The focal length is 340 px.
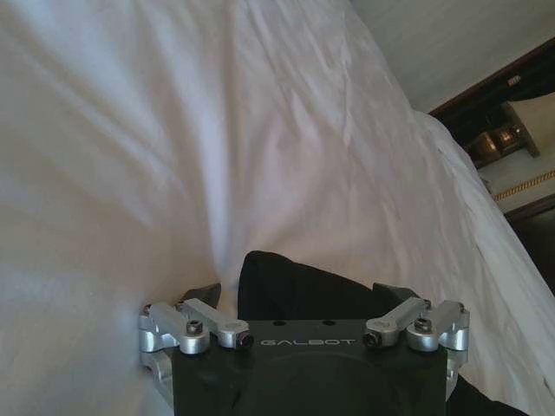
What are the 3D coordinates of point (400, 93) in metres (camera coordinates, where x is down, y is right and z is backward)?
(-0.427, 0.429, -1.210)

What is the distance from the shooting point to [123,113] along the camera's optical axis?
0.603 feet

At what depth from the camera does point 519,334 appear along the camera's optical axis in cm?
81.3

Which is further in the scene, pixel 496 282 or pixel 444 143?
pixel 444 143

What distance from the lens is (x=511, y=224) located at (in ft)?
6.99

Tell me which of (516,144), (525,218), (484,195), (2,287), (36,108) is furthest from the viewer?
(516,144)

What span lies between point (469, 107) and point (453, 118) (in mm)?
167

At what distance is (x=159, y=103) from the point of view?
207mm

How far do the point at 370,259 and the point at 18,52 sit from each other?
282mm

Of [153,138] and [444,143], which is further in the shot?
[444,143]

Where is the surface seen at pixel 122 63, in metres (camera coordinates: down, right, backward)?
(-0.087, -0.091, -0.196)

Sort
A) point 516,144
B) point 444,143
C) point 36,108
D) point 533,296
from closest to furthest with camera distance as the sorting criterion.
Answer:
point 36,108 → point 533,296 → point 444,143 → point 516,144

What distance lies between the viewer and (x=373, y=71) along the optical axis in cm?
89.7

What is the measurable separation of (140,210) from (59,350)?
71mm

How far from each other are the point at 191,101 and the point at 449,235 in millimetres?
687

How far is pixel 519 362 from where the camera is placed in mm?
681

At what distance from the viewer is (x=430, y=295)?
1.430 feet

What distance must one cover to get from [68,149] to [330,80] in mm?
418

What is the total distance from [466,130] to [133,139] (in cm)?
386.9

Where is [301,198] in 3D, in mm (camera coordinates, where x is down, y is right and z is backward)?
(-12, 18, -279)

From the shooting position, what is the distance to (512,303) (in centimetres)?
93.4

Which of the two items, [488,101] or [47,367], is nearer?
[47,367]

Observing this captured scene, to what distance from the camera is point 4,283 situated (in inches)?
4.34
